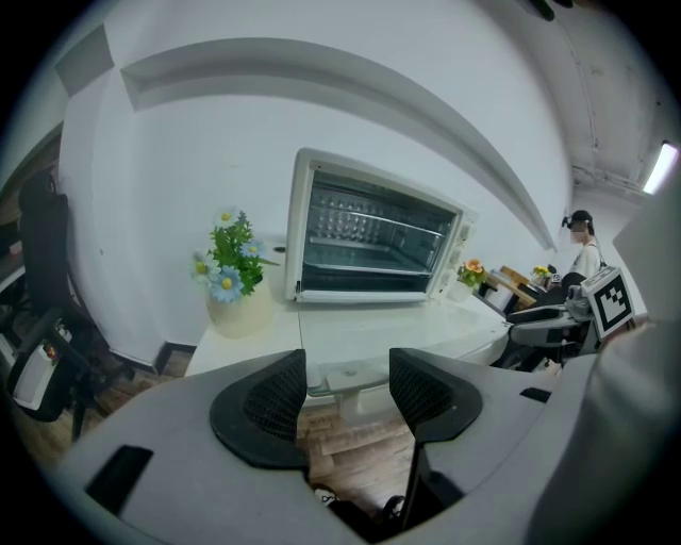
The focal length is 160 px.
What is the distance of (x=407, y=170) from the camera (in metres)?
0.64

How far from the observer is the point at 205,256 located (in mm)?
114

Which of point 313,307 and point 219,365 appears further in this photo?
point 313,307

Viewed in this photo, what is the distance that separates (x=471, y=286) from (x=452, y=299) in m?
0.08

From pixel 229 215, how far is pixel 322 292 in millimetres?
205

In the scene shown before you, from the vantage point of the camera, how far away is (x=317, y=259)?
32.0cm

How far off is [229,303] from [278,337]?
0.09 metres

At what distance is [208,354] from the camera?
0.541ft

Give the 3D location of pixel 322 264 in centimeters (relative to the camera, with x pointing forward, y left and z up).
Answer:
(29.9, 4.1, 1.4)

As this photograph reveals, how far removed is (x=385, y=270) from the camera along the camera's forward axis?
0.35 metres

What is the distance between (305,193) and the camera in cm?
21.4

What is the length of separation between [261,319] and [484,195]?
4.461ft

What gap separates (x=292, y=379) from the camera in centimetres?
7.3

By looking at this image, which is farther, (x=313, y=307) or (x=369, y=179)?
(x=313, y=307)

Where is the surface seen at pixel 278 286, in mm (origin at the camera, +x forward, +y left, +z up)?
(358, 154, -35)

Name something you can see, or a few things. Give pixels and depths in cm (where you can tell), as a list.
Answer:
- white toaster oven [371,241]: 53.8 cm
- person [582,241]

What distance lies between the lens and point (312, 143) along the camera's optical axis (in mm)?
500

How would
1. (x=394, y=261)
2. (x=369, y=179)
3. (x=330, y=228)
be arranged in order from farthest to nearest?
(x=330, y=228) > (x=394, y=261) > (x=369, y=179)
